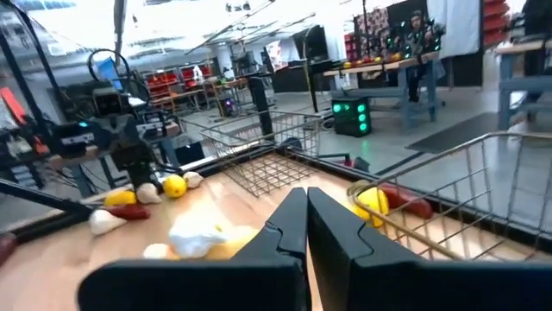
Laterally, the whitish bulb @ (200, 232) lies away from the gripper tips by 10.1 cm left.
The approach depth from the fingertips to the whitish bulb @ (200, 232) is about 18.7 cm.
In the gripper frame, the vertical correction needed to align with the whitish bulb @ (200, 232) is 15.1 cm down.
